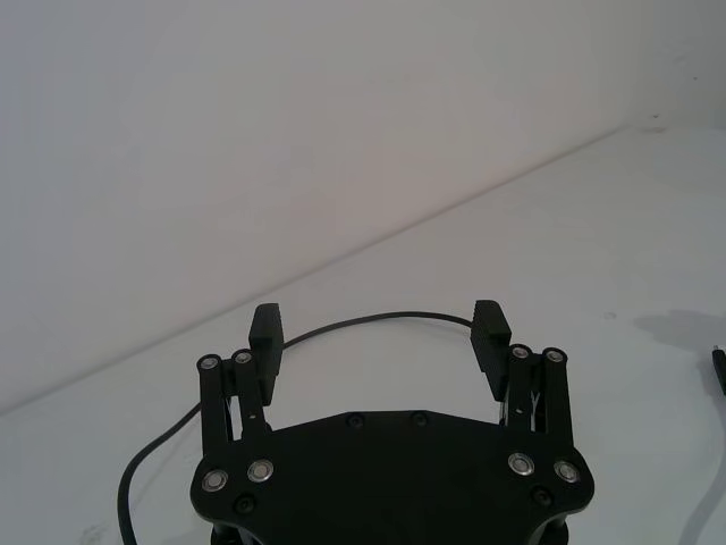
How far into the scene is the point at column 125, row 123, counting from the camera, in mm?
322
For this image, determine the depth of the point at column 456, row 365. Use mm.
319
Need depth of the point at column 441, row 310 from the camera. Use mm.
368
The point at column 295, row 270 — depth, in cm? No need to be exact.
46
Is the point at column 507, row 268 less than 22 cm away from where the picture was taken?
No.
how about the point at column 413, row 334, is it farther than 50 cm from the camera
No.
